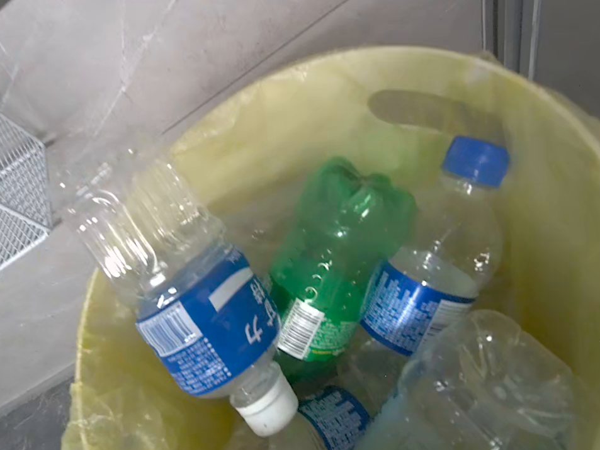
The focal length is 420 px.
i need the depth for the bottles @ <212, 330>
19 centimetres
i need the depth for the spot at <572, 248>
21 centimetres
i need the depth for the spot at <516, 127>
22 centimetres
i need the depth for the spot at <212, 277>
19 centimetres
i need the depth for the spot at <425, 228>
25 centimetres
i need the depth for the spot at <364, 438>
20 centimetres
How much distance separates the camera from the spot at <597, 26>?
40 centimetres
